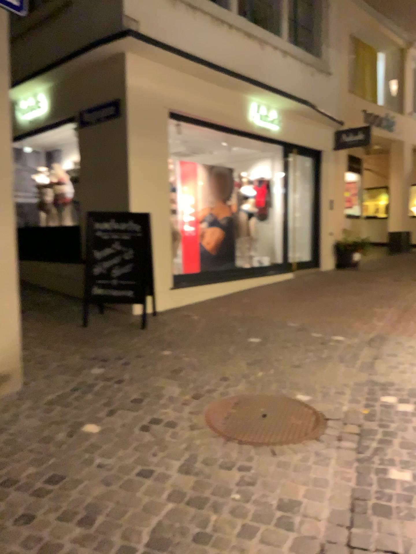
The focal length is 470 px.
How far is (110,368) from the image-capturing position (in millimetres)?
3697

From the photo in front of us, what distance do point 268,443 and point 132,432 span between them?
0.77m

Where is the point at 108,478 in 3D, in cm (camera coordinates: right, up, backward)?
(-47, -99, -222)

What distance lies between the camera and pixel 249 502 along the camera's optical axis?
6.66 ft

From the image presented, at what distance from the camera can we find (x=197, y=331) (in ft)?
15.5

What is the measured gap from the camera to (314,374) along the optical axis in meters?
3.59

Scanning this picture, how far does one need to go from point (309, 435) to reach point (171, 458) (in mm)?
805

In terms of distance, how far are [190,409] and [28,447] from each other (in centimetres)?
99

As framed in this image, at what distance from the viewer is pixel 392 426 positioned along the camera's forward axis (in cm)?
269

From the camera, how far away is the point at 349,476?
2.22 m

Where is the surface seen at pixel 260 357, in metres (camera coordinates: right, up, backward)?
(0.45, -0.74, -3.99)

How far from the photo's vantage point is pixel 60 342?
4336 millimetres

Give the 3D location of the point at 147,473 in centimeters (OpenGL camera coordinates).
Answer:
(-29, -98, -226)

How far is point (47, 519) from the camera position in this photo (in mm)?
1930

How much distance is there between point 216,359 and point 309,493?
1890 mm

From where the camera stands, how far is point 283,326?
4.89m

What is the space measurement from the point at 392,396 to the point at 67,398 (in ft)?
7.13
